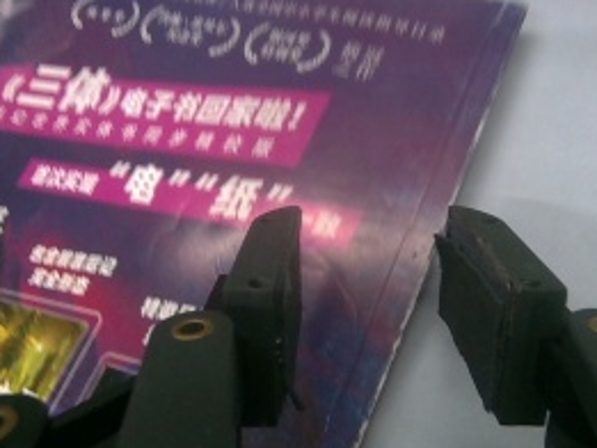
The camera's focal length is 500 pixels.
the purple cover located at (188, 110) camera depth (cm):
15.1
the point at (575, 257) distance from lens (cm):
11.3
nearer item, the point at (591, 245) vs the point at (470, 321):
point at (470, 321)
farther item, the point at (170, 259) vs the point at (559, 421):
point at (170, 259)
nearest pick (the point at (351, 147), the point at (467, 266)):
point at (467, 266)
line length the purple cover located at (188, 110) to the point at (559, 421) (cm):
12.5
